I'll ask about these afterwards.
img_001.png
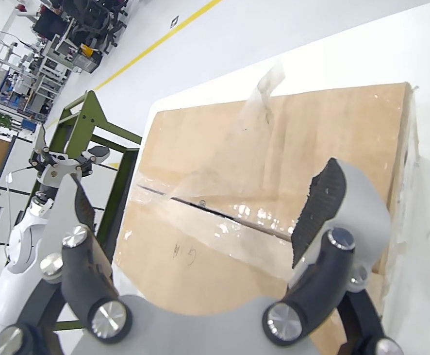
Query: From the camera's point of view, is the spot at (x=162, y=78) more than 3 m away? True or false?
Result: false
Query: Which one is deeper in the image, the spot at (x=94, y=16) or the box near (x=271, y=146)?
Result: the spot at (x=94, y=16)
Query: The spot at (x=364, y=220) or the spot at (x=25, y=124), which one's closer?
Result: the spot at (x=364, y=220)
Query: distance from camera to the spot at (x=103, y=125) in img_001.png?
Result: about 0.71 m
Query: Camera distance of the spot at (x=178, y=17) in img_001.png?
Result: about 2.34 m
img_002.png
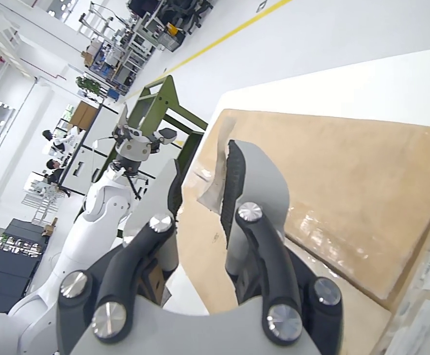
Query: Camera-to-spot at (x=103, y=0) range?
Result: about 5.28 m
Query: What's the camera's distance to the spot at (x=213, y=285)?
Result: about 0.27 m
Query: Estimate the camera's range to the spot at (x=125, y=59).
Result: about 5.16 m
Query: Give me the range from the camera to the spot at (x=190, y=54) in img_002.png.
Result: about 3.47 m
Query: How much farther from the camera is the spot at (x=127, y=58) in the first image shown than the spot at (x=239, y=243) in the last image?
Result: 3.00 m
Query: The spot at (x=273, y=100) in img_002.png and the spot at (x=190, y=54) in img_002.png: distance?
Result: about 3.46 m
